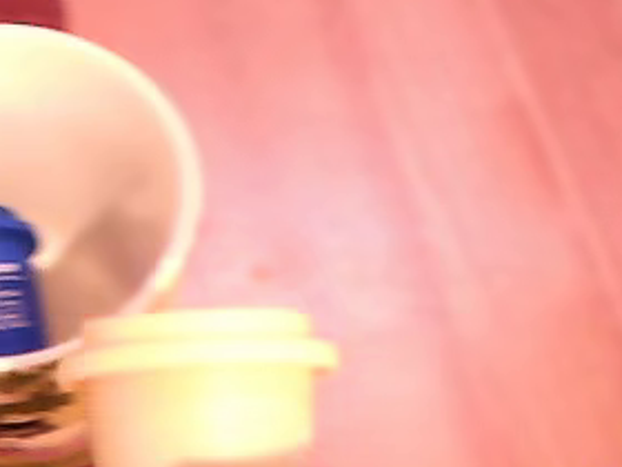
How far is pixel [392, 314] from where the picture was taken?
A. 9 centimetres B. 28 centimetres C. 16 centimetres
B.
How far is pixel [309, 167] from where the picture was taken?
A. 50 centimetres B. 31 centimetres
B.
How far is pixel [580, 403] from where the picture was taken?
A. 19 centimetres B. 8 centimetres C. 28 centimetres D. 12 centimetres
C.
How far is pixel [138, 381] from where the picture was taken?
A. 11 centimetres B. 19 centimetres C. 6 centimetres
A.
How far is pixel [52, 14] from where the picture was taken?
A. 32 centimetres B. 59 centimetres
A.
How far is pixel [398, 270] from where the picture was taken?
A. 18 centimetres B. 48 centimetres C. 29 centimetres
C.
